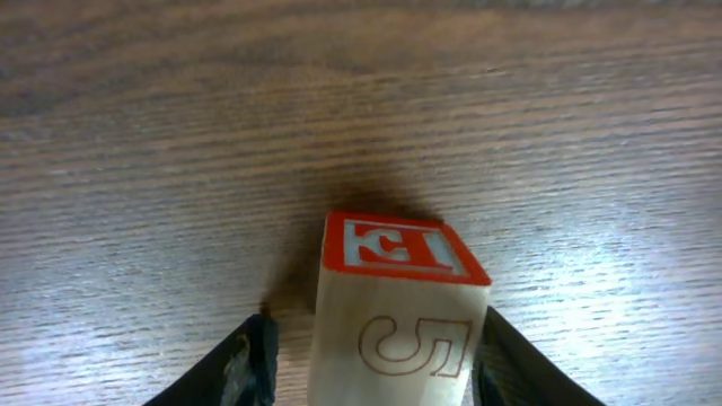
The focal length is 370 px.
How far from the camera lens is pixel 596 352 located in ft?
0.346

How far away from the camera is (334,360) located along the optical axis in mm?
69

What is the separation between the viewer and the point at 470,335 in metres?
0.069

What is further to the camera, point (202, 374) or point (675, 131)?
point (675, 131)

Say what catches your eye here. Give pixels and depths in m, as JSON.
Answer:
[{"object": "wooden block", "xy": [395, 305], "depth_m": 0.066}]

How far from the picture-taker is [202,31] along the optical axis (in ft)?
0.253

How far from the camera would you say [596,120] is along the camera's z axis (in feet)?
0.283

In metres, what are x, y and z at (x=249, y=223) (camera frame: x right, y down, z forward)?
(-0.027, 0.005, 0.090)

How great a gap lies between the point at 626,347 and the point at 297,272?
0.319 ft

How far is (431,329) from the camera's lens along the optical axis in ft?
0.222

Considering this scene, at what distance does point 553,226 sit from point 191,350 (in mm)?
102

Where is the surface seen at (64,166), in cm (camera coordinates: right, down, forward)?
(-6.9, -0.9, 8.4)

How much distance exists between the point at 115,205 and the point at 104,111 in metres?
0.022

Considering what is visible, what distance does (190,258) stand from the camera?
92 millimetres

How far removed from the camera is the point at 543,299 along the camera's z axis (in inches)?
3.91

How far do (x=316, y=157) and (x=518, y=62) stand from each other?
50 mm

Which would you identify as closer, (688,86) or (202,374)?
(202,374)
